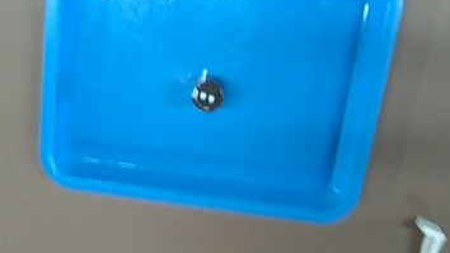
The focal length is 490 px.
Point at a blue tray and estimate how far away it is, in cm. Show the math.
Location: (289, 28)
Endpoints: (45, 50), (382, 96)
Span in the image = √((382 - 45)² + (96 - 50)²) = 340 px
True span ≈ 33.3 cm
Distance = focal length × true span / span in the image = 490 × 33.3 / 340 = 48.0 cm
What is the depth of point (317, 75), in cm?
50.5
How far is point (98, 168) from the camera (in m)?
0.530
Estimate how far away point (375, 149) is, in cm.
52.3
